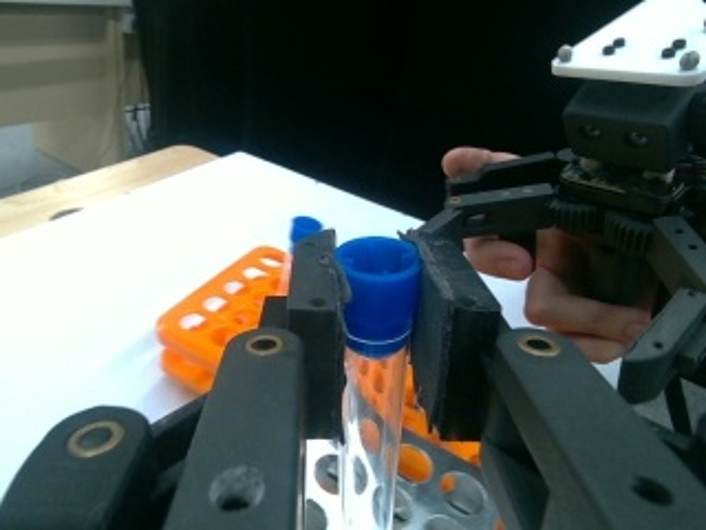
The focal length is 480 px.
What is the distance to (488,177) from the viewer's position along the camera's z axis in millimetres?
247

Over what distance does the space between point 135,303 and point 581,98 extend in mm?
320

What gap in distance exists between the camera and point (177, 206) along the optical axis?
1.638 ft

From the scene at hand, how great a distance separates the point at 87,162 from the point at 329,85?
1202mm

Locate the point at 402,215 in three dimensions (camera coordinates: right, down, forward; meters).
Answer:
(0.058, -0.059, 0.573)

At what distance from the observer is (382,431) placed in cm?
10.6

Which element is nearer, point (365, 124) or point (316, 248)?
point (316, 248)

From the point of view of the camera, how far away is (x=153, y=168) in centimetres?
60.6

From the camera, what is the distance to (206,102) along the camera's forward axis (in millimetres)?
1436

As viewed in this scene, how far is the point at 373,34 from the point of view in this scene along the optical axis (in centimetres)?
114.9

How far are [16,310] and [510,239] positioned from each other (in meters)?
0.33

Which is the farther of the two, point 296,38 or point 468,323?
point 296,38

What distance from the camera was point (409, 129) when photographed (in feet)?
3.89

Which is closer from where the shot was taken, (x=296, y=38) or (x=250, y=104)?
(x=296, y=38)

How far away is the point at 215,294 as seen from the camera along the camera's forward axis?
0.31 meters

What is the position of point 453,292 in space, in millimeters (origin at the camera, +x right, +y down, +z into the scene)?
(17, 5, 84)

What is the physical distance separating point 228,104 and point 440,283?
59.70 inches

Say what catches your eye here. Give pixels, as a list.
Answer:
- clear blue-capped tube (373,365)
